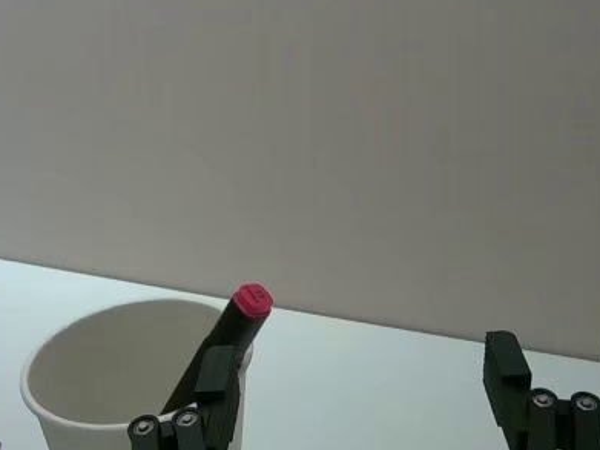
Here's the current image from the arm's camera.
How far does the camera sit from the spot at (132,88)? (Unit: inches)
approx. 18.5 in
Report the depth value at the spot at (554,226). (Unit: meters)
approx. 0.404 m
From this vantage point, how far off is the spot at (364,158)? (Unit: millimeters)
approx. 430 mm
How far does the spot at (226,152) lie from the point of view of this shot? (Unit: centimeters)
approx. 46.6 cm
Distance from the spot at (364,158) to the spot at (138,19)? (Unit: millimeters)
approx. 194 mm
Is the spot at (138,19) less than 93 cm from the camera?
yes
